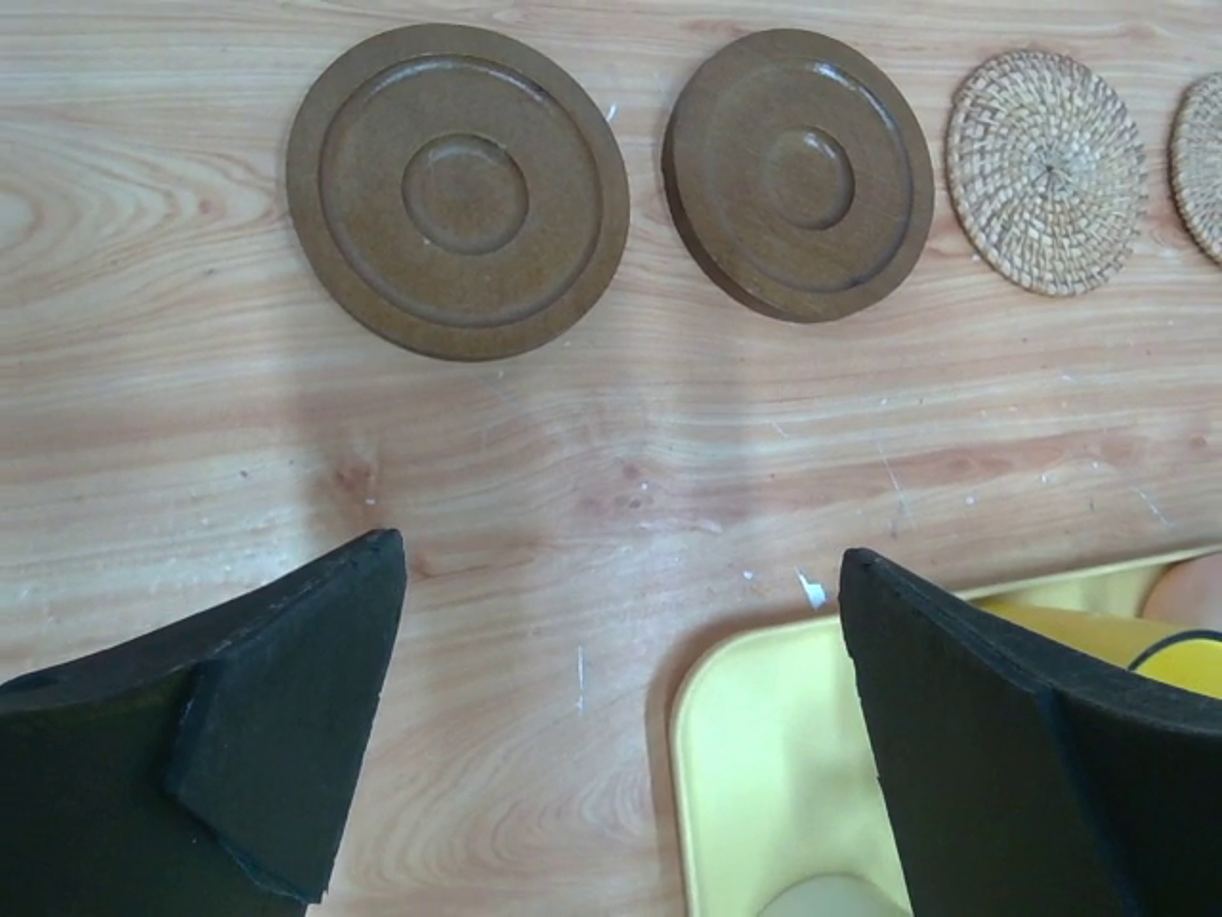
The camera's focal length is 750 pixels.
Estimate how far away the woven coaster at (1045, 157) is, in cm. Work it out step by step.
True size: about 10.5 cm
Opposite edges: (1046, 54), (1046, 293)
Size in the image = 293 - 54 = 239 px
Depth = focal length * true size / size in the image = 750 * 10.5 / 239 = 32.9 cm
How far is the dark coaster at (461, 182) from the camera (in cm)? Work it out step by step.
True size: about 10.8 cm
Opposite edges: (289, 191), (627, 191)
Size in the image = 627 - 289 = 338 px
Depth = focal length * true size / size in the image = 750 * 10.8 / 338 = 24.0 cm
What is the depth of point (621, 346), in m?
0.26
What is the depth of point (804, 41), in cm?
27.8
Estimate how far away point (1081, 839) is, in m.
0.07
